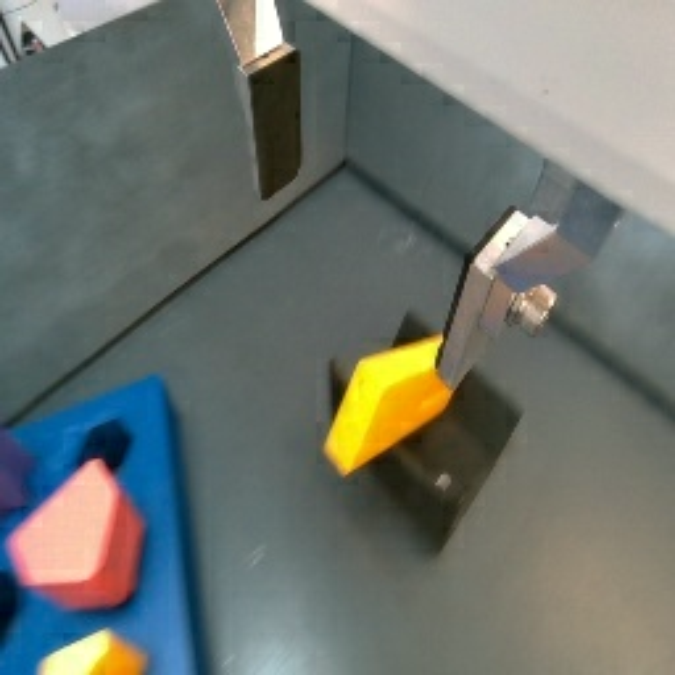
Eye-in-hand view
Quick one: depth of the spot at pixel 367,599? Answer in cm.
30.5cm
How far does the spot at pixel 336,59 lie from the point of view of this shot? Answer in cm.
54.1cm
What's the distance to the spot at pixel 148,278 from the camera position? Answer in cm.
43.7cm
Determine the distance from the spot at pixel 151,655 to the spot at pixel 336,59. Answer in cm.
52.6cm
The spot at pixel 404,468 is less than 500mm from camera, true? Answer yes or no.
yes
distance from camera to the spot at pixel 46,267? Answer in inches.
15.4in
